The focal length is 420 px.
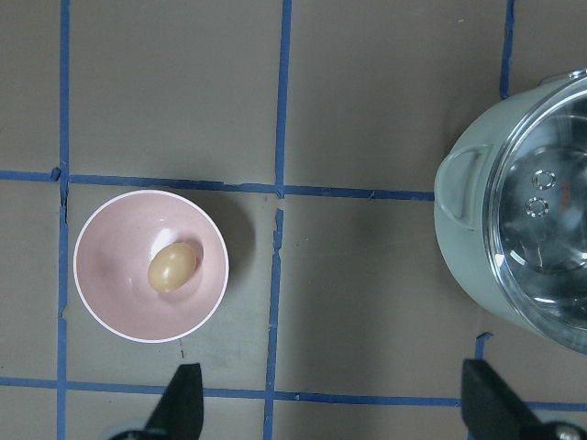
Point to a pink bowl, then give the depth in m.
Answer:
(102, 303), 0.429 m

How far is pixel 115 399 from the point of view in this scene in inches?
19.27

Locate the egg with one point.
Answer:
[172, 266]

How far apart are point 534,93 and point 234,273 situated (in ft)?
1.132

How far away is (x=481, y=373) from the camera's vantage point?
133 mm

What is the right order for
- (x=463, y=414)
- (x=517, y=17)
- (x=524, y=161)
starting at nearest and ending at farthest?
(x=463, y=414) → (x=524, y=161) → (x=517, y=17)

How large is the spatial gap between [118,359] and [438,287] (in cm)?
37.6

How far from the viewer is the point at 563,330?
0.360 metres

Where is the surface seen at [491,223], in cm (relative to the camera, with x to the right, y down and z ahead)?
(15.8, 0.3, 34.6)

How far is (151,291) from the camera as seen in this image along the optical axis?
0.472m

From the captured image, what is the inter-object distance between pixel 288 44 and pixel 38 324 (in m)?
0.422

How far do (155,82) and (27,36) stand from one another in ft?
0.482

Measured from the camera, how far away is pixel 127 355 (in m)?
0.486

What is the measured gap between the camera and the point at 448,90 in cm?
46.8

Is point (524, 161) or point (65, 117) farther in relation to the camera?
point (65, 117)

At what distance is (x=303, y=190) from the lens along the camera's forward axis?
0.474 m

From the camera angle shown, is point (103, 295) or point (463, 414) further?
point (103, 295)

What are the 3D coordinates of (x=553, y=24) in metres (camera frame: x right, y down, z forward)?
(0.281, -0.214, 0.464)

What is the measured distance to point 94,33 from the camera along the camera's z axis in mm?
458
